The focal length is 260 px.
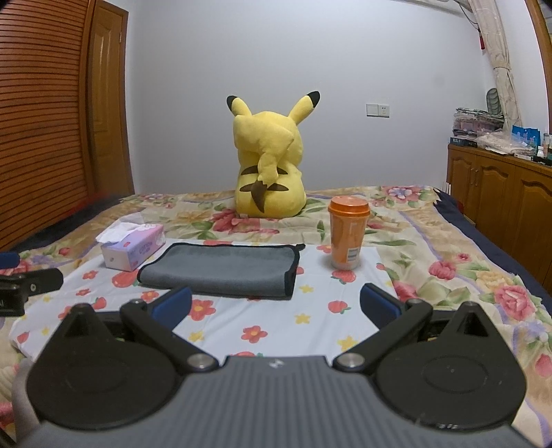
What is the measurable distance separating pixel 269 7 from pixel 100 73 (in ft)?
4.415

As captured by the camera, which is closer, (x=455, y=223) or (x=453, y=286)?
(x=453, y=286)

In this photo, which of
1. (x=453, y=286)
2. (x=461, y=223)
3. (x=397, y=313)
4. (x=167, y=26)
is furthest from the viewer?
(x=167, y=26)

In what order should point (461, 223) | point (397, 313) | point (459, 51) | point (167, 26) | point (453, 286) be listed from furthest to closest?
point (167, 26) > point (459, 51) > point (461, 223) > point (453, 286) > point (397, 313)

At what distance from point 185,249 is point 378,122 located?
5.211 ft

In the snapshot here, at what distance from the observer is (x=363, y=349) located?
0.198 feet

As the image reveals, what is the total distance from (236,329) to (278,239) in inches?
14.37

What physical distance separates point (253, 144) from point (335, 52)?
50.58 inches

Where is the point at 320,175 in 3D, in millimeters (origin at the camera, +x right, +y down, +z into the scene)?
(306, -363, 1794)

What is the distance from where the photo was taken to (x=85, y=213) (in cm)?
79.6

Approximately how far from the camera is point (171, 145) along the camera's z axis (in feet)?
5.969

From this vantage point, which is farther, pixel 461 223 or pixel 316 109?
pixel 316 109

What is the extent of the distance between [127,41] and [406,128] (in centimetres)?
241.5

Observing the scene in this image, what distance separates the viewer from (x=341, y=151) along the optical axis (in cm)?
171.1

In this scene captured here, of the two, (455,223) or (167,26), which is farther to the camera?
(167,26)

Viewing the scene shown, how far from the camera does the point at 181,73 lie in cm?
159.6

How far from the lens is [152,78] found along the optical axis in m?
1.621

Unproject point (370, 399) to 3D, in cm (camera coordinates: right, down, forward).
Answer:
(1.9, 3.6, 4.1)

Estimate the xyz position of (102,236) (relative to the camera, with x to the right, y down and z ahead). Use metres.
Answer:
(-0.405, 0.024, 0.491)

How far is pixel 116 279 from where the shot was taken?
46.0 cm

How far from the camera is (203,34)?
4.808ft

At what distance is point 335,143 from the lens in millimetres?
1696

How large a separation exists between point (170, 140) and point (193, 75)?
21.26 inches
